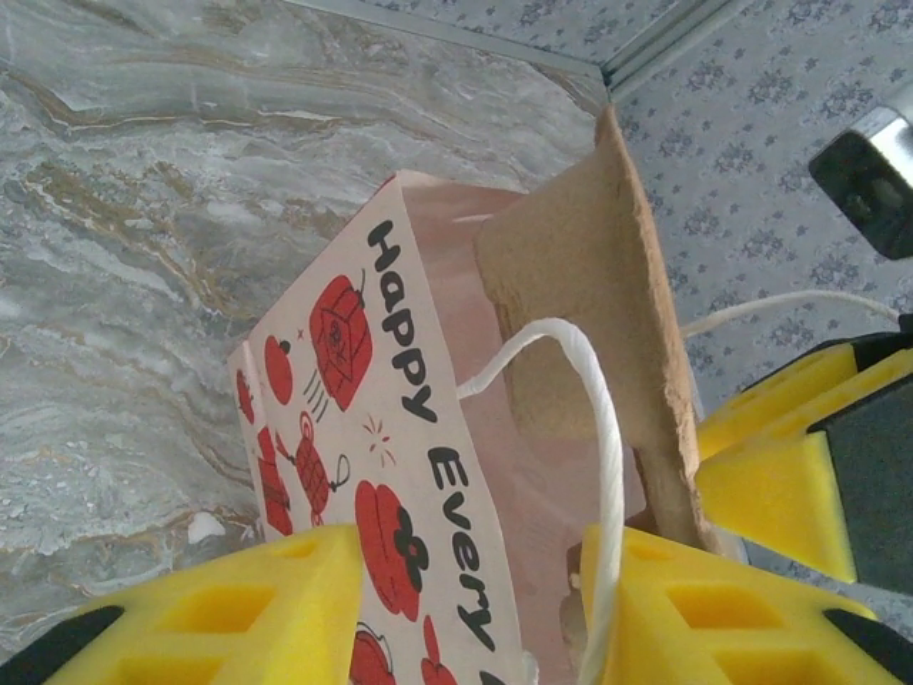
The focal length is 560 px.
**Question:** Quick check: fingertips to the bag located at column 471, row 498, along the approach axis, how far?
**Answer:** 2.6 in along the approach axis.

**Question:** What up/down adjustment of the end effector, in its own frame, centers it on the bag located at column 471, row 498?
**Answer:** Move 1.8 in down.

